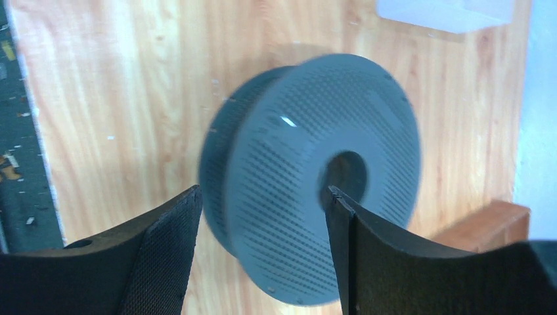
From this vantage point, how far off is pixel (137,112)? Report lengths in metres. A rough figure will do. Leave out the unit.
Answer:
0.20
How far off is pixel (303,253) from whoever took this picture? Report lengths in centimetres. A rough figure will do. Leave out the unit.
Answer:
21
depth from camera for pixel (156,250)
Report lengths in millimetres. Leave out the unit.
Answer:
89
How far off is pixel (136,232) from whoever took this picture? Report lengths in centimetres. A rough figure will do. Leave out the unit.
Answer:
8
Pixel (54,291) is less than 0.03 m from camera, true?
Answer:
No.
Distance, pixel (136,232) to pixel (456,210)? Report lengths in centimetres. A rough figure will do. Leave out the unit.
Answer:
50
